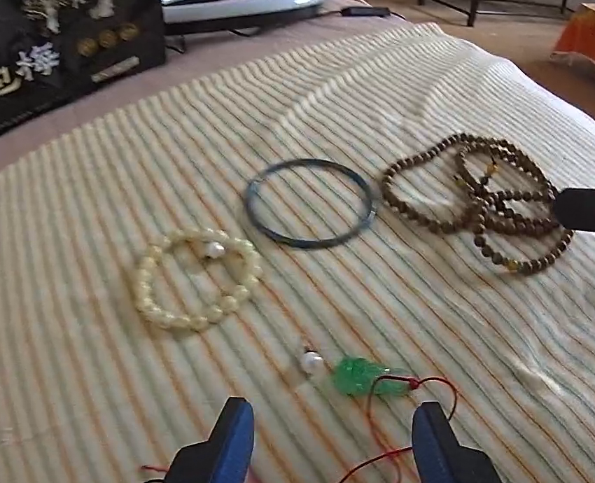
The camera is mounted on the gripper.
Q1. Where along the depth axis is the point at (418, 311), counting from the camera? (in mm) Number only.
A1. 189

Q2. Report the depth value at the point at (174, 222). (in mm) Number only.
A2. 227

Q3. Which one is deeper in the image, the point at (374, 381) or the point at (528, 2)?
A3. point at (528, 2)

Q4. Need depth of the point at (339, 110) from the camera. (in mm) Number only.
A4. 307

